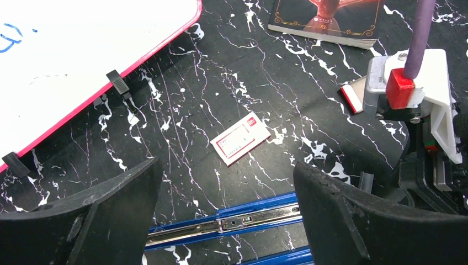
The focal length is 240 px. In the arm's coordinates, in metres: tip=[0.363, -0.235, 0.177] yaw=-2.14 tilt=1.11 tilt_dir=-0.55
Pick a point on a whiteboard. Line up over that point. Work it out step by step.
Whiteboard: at (70, 40)
Spot straight below the gripper: (234, 177)
Gap right in the image ≈ -0.181 m
Gap up in the image ≈ 0.149 m
Image right, in the arm's axes = (cos(yaw), sin(yaw)) = (cos(-2.14), sin(-2.14)) = (-0.539, -0.842)
Image up, in the arm's axes = (-sin(yaw), cos(yaw)) = (0.842, -0.539)
Move = gap right × image right + gap up × image up = -0.181 × (-0.539, -0.842) + 0.149 × (0.842, -0.539) = (0.223, 0.072) m
Goal = tip + move = (0.363, -0.235) + (0.223, 0.072) = (0.586, -0.163) m
Length of the move = √(0.223² + 0.072²) = 0.234 m
Lined up before the move (within 0.02 m)? 0.234 ≥ 0.02, so no
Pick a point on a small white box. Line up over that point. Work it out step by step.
Small white box: at (244, 135)
Spot straight below the gripper: (234, 177)
Gap right in the image ≈ 0.013 m
Gap up in the image ≈ 0.051 m
Image right, in the arm's axes = (cos(yaw), sin(yaw)) = (cos(-2.14), sin(-2.14)) = (-0.539, -0.842)
Image up, in the arm's axes = (-sin(yaw), cos(yaw)) = (0.842, -0.539)
Move = gap right × image right + gap up × image up = 0.013 × (-0.539, -0.842) + 0.051 × (0.842, -0.539) = (0.036, -0.038) m
Goal = tip + move = (0.363, -0.235) + (0.036, -0.038) = (0.399, -0.273) m
Length of the move = √(0.036² + (-0.038)²) = 0.052 m
Lined up before the move (within 0.02 m)? 0.052 ≥ 0.02, so no
